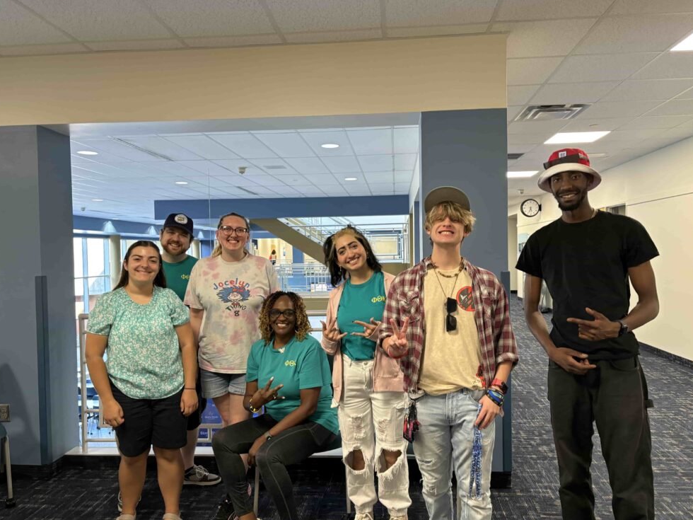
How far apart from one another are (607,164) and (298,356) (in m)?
7.37

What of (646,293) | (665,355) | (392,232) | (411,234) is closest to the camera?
(646,293)

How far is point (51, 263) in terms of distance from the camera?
10.7 ft

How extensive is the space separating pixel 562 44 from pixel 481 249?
140 centimetres

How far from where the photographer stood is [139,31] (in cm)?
282

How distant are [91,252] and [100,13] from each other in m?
15.9

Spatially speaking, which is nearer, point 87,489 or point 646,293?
point 646,293

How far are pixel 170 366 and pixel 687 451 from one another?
139 inches

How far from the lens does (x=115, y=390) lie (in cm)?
241

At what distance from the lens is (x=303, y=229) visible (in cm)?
1327

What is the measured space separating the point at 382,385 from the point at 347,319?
335mm

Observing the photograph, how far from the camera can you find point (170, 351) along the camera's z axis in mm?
2429

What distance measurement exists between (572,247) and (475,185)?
3.73 feet

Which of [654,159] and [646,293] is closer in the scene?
[646,293]

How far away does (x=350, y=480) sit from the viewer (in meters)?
2.35

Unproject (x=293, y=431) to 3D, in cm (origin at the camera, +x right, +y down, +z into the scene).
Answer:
(-25, 81, 233)

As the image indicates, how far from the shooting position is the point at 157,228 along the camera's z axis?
1898cm

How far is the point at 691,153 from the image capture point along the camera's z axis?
19.2 feet

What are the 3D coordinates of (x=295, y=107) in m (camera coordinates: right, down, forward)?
(-0.32, -0.94, 3.05)

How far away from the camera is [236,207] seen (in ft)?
38.1

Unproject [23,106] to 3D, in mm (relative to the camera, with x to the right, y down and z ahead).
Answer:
(-2075, -987, 3190)

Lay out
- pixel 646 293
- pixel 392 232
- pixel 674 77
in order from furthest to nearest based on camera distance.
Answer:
pixel 392 232, pixel 674 77, pixel 646 293

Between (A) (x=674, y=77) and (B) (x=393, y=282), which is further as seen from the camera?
(A) (x=674, y=77)
